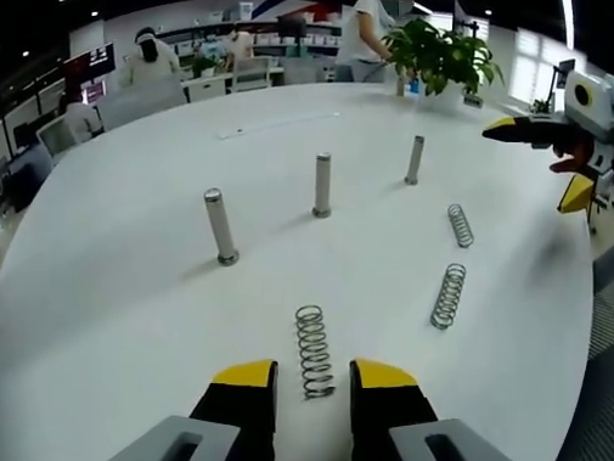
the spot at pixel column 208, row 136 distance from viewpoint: 440 mm
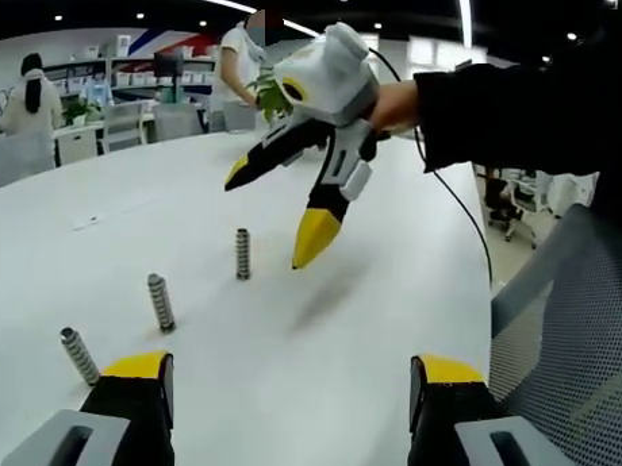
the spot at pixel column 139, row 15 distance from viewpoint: 3549 mm
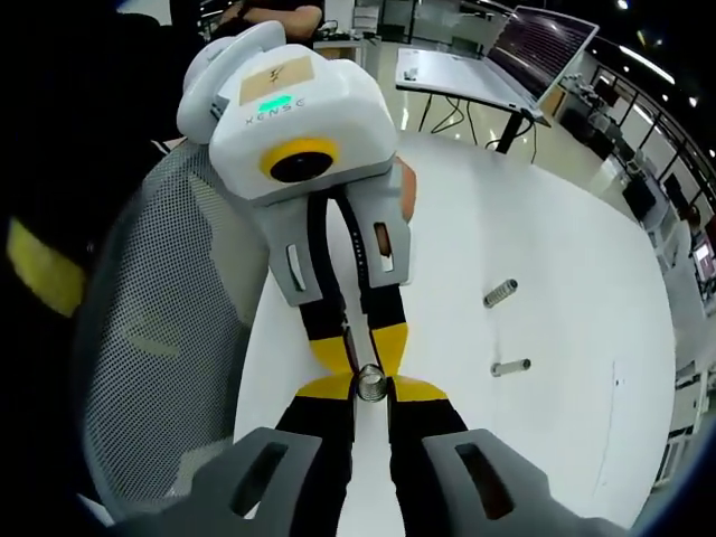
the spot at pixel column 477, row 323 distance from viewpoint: 250 mm
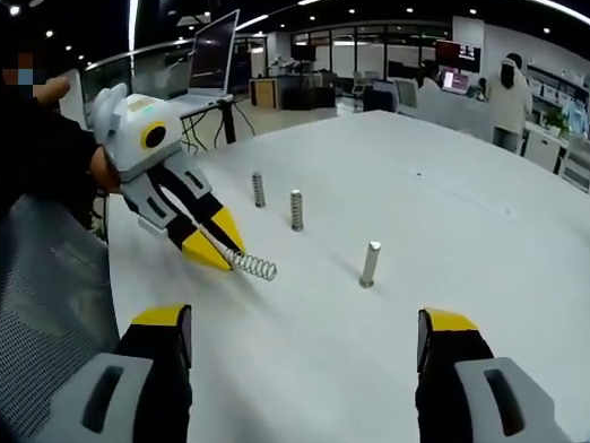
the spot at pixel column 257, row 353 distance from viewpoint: 193 mm
